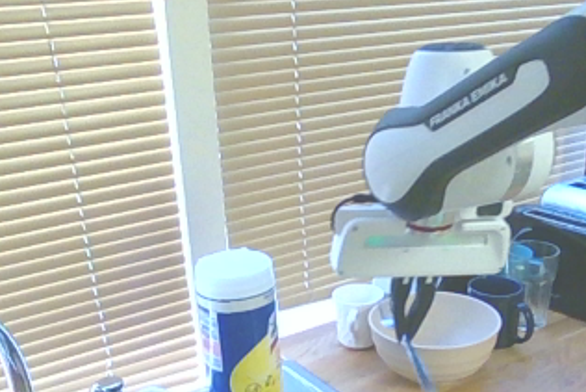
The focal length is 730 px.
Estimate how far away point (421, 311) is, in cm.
87.0
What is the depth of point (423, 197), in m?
0.617
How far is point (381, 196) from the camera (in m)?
0.645
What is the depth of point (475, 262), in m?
0.832
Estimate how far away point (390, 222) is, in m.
0.792
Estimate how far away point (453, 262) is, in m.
0.829
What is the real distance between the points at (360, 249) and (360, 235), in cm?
1.9
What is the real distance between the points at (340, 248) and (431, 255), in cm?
10.5
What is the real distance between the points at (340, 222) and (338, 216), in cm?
0.7
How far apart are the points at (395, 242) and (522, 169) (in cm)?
18.8
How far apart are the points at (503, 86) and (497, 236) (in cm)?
31.5
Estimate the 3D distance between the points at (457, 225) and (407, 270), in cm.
7.4
